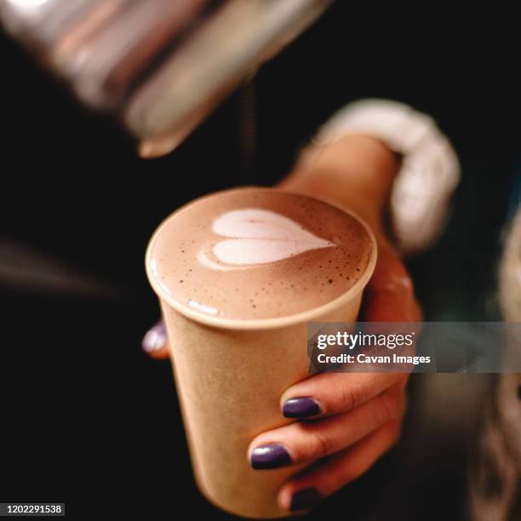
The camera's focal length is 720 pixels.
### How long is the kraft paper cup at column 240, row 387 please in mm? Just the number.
123

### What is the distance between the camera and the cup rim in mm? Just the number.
263

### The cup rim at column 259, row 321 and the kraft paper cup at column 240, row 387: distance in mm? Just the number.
36

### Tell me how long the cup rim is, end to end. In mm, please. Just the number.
82

